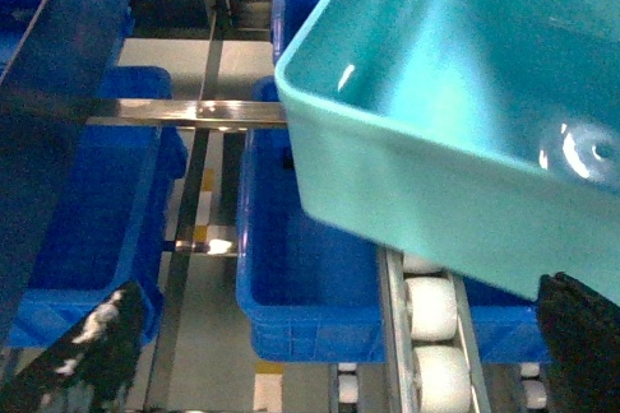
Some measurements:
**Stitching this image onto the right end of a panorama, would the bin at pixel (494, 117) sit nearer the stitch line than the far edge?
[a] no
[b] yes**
a

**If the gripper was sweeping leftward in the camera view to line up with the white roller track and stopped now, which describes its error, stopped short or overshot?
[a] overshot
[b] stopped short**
a

